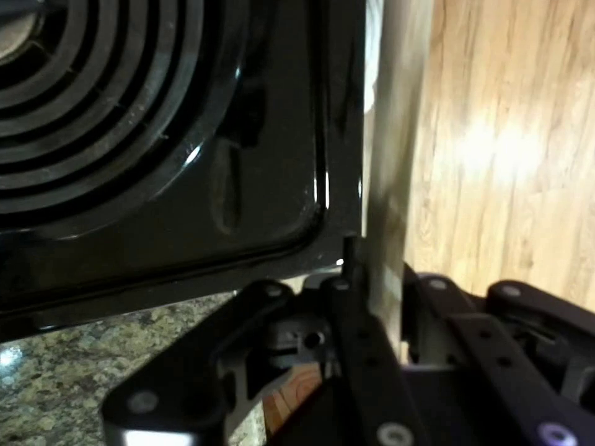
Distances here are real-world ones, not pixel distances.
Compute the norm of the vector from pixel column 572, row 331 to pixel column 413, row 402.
5.6 centimetres
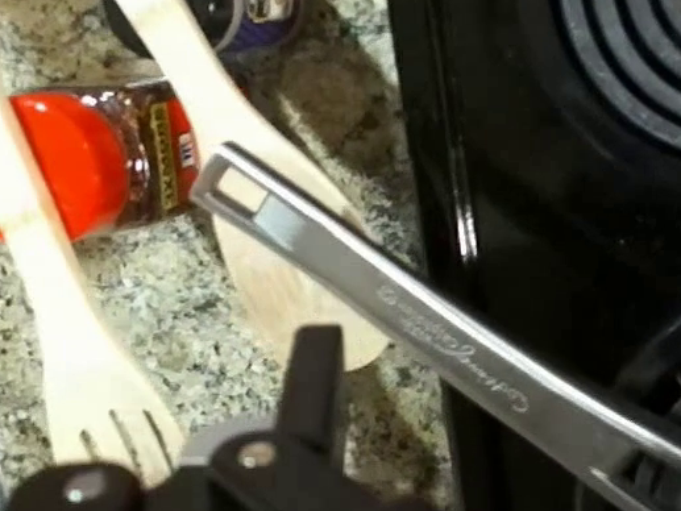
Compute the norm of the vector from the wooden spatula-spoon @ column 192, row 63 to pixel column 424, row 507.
28.0 centimetres
